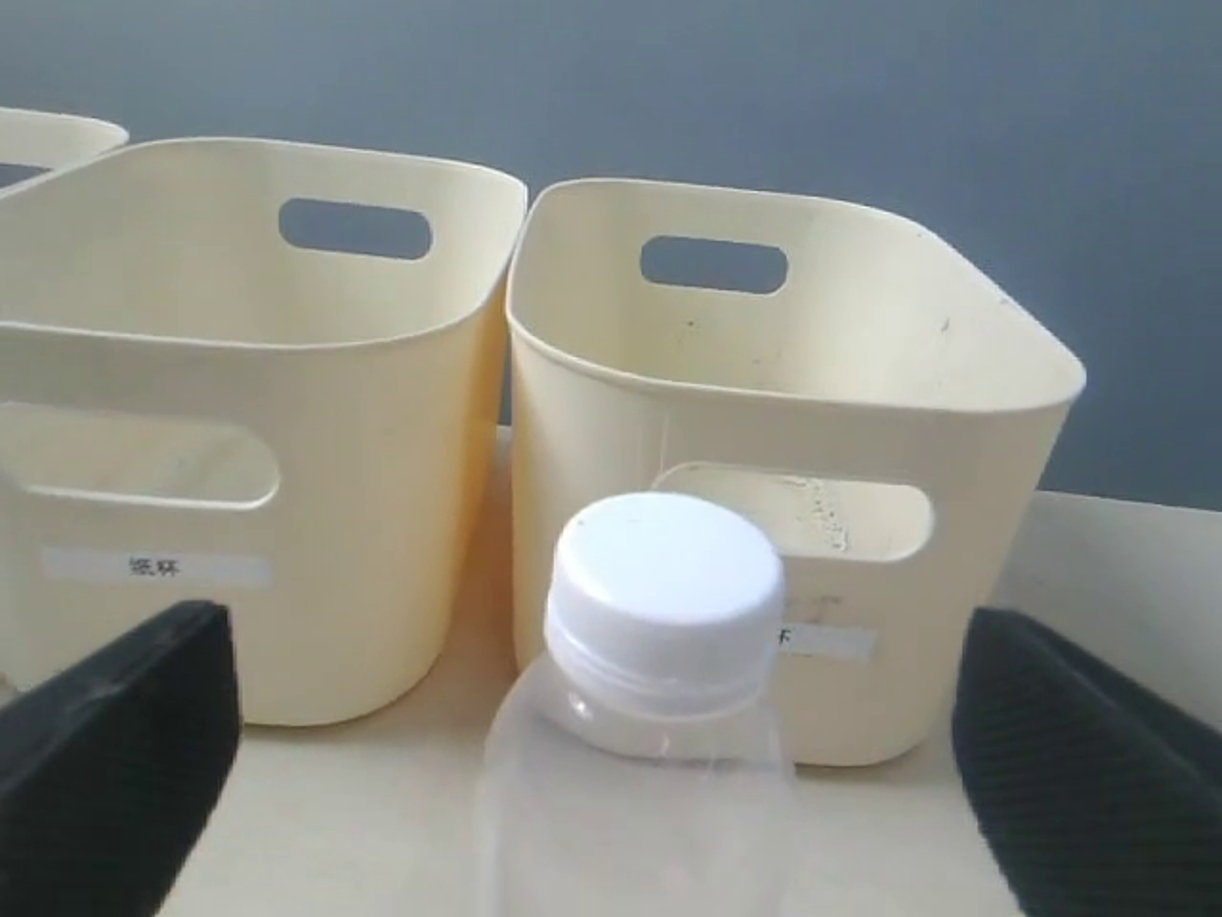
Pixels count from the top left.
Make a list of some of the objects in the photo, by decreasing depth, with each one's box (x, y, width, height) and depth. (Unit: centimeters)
1. cream plastic basket: [0, 107, 128, 63]; 46.3 cm
2. cream plastic basket: [508, 180, 577, 584]; 24.5 cm
3. cream plastic basket: [0, 139, 525, 585]; 24.5 cm
4. clear plastic bottle: [479, 493, 315, 424]; 15.2 cm

